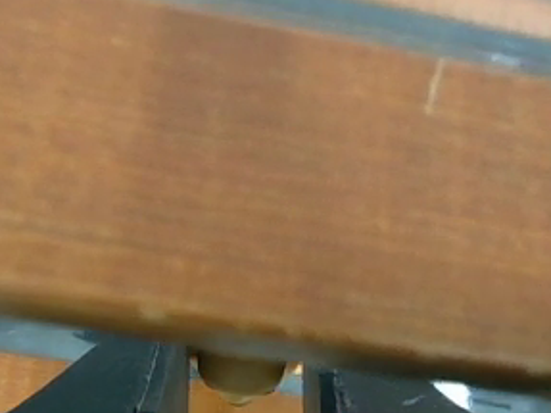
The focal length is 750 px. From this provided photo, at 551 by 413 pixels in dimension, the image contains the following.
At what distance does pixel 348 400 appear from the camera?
0.279 ft

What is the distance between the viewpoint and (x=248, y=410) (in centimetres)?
17.3

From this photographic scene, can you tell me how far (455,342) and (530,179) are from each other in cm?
1.2

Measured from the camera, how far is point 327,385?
0.097 metres

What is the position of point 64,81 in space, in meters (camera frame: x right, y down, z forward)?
(-0.013, -0.008, 0.045)

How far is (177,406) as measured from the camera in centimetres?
10.5

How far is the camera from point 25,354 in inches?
6.63

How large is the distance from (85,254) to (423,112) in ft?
0.076

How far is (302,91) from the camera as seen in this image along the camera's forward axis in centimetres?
4.8

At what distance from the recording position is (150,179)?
0.145 ft

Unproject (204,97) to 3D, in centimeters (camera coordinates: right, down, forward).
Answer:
(-0.4, -0.7, 4.6)

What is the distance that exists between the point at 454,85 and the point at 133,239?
0.023 metres

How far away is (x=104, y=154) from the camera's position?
0.144 ft

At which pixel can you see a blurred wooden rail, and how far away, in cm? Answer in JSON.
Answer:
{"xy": [196, 173], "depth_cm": 4.5}
